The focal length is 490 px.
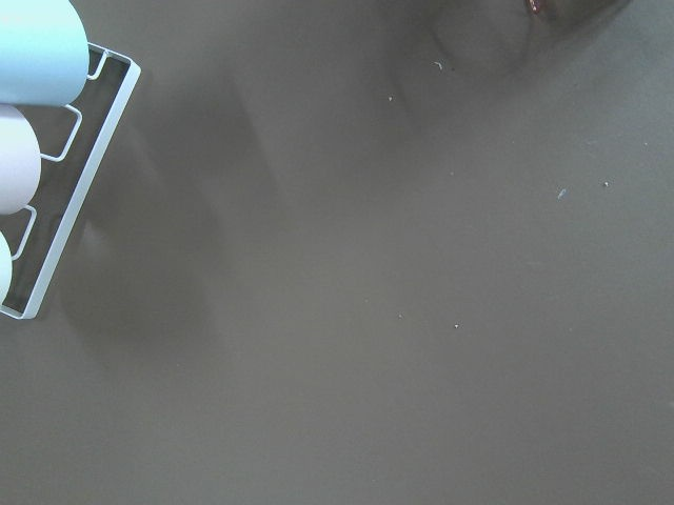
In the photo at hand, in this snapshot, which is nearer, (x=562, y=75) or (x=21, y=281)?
(x=562, y=75)

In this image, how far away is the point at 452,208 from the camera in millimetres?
375

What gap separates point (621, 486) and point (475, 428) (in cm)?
10.8

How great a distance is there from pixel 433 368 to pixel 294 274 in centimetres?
12.8

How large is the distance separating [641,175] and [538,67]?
0.112m

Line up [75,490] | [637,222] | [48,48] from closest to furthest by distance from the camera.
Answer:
[48,48] → [637,222] → [75,490]

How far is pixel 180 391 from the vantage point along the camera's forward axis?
38.3 cm

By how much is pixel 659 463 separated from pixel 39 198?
0.520 meters

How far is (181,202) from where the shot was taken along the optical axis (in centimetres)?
39.7

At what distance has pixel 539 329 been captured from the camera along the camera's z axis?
1.183 feet

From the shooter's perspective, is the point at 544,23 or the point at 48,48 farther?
the point at 544,23

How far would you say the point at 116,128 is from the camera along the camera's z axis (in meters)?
0.408

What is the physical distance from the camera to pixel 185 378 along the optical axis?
1.260 feet

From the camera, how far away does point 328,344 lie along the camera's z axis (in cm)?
37.5

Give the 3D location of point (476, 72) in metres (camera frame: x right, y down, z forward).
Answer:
(0.108, -0.143, 0.382)

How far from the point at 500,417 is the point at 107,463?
0.304 meters

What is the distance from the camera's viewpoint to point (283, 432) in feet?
1.223

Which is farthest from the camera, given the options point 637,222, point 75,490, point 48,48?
point 75,490

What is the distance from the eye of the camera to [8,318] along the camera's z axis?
0.404m

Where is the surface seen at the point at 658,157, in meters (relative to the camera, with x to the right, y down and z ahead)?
(0.239, -0.073, 0.363)

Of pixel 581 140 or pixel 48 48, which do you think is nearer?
pixel 48 48

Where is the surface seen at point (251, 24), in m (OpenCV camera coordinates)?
(-0.071, -0.191, 0.404)

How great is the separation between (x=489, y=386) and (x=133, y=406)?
27.5 cm
